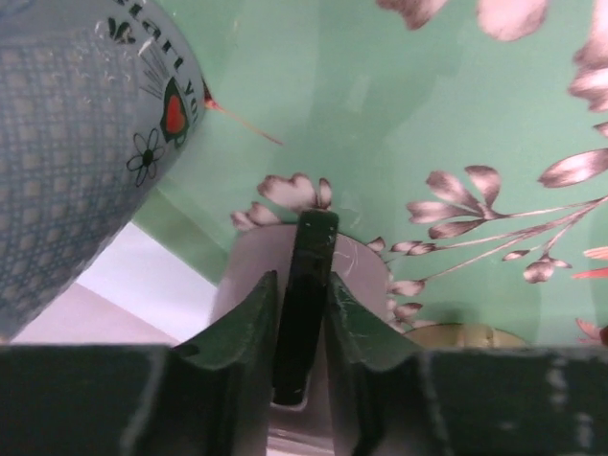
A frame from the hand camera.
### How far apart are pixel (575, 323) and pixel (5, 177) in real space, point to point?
approx. 0.248 metres

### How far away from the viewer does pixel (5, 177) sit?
approx. 0.072 metres

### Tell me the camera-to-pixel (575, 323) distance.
approx. 0.198 metres

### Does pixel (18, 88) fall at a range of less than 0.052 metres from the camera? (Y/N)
N

